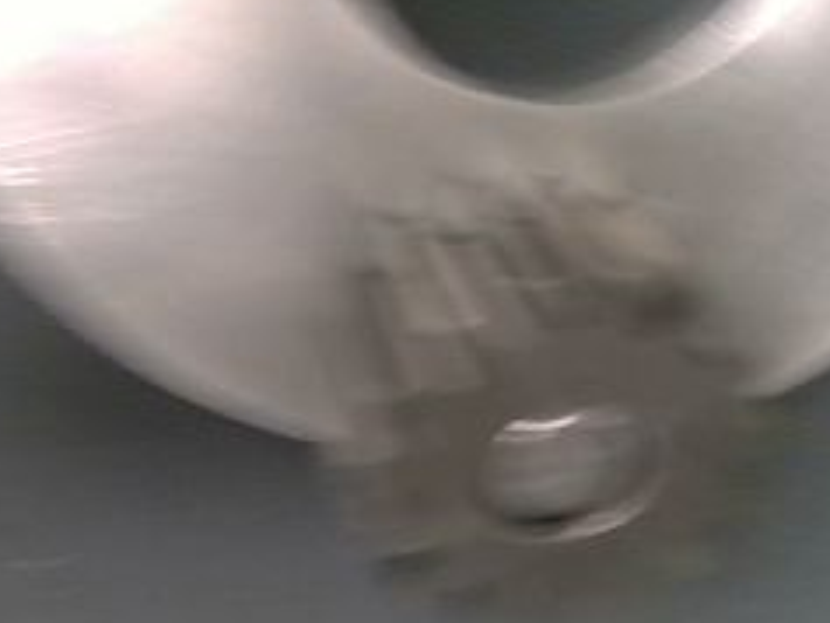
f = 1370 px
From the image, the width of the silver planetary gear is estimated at 4.3 centimeters.
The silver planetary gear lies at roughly 12.9 centimeters from the camera.
